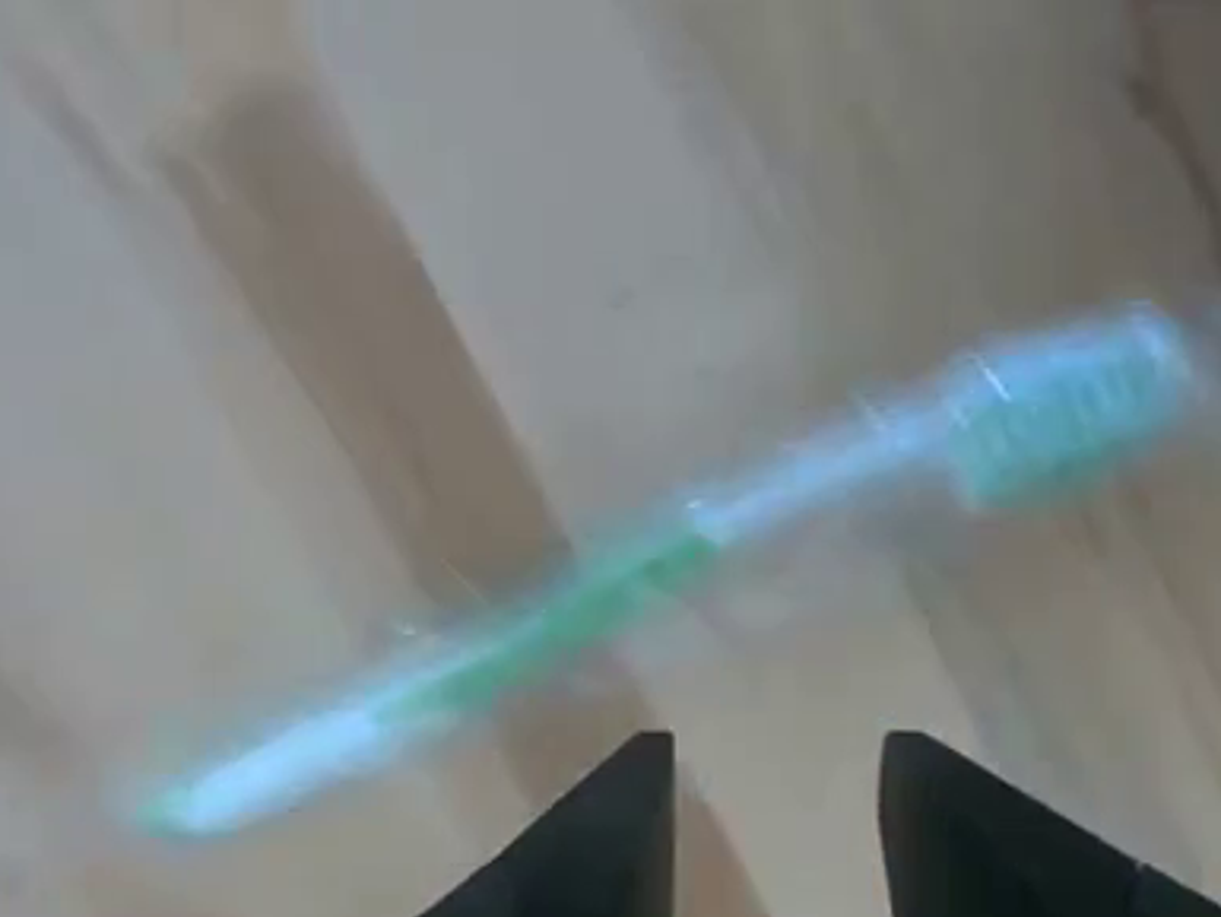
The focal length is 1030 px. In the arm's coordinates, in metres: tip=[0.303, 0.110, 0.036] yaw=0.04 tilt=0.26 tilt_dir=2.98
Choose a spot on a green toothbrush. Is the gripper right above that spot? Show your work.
Green toothbrush: pixel (667, 588)
Where the gripper would land: (853, 616)
Gap right in the image ≈ -0.029 m
Gap up in the image ≈ 0.002 m
Image right, in the arm's axes = (cos(yaw), sin(yaw)) = (cos(0.04), sin(0.04)) = (0.999, 0.040)
Image up, in the arm's axes = (-sin(yaw), cos(yaw)) = (-0.040, 0.999)
Move = gap right × image right + gap up × image up = -0.029 × (0.999, 0.040) + 0.002 × (-0.040, 0.999) = (-0.029, 0.001) m
New position = tip + move = (0.303, 0.110) + (-0.029, 0.001) = (0.274, 0.111) m
Length of the move = √((-0.029)² + 0.001²) = 0.029 m
Lined up (within 0.02 m)? 0.029 ≥ 0.02, so no
